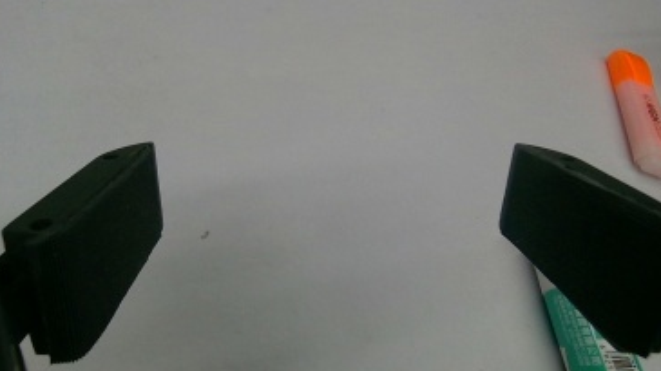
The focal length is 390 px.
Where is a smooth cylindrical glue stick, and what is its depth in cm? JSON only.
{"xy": [656, 156], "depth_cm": 24.1}
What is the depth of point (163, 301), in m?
0.143
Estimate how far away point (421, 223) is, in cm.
18.9
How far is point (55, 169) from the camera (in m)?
0.161
